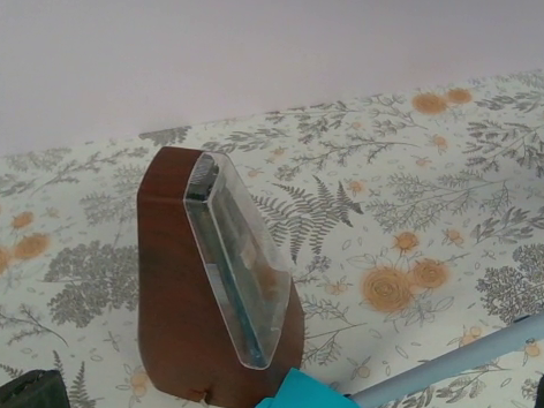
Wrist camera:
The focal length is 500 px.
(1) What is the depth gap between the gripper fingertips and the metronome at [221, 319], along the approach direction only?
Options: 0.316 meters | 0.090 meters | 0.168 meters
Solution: 0.168 meters
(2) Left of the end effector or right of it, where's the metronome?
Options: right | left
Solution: left
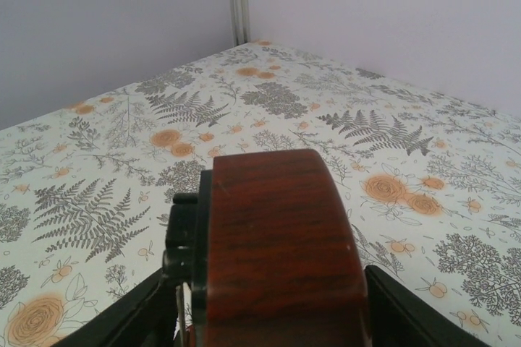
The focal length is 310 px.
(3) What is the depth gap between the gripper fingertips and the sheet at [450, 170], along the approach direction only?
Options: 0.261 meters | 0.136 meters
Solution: 0.261 meters
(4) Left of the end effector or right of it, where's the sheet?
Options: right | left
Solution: right
